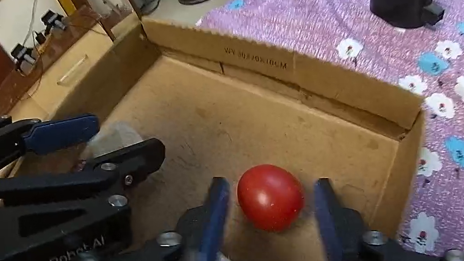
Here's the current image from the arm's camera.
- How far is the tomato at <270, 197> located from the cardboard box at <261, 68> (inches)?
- About 3.2 in
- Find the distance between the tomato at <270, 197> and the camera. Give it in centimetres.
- About 11.8 cm
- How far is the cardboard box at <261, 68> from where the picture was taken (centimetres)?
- About 16.9 cm
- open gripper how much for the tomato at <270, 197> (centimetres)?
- About 3.2 cm
